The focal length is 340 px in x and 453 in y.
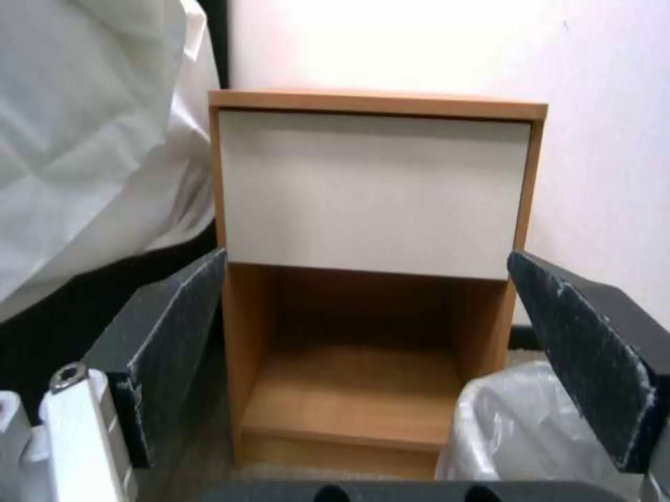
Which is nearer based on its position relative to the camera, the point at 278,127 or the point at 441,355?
the point at 278,127

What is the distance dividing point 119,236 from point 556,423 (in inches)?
15.53

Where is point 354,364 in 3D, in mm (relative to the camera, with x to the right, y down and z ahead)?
(35, 161, 649)

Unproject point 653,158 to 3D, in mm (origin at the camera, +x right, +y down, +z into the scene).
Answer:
(636, -141, 678)

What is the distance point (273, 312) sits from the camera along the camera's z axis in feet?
2.29

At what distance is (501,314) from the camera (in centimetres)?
45.3

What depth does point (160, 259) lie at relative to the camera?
0.43 metres

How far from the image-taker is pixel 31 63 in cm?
19.6

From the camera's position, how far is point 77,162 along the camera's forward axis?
0.23m

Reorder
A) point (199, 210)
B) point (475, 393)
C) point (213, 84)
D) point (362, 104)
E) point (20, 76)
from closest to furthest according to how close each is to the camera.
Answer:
point (20, 76), point (475, 393), point (362, 104), point (199, 210), point (213, 84)

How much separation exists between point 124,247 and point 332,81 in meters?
0.48

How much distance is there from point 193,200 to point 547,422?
0.46 metres

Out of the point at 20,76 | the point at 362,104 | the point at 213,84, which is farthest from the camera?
the point at 213,84

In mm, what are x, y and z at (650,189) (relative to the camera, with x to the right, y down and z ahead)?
(646, -97, 694)

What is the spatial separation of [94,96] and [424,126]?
30.7 cm

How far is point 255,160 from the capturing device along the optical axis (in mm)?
412

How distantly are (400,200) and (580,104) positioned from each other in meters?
0.51

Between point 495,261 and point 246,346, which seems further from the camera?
point 246,346

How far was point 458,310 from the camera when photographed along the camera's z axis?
2.134 ft

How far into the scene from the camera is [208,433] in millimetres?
601

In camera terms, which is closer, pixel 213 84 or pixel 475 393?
pixel 475 393

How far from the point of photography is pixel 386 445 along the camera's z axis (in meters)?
0.52

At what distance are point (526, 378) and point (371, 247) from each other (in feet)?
0.68
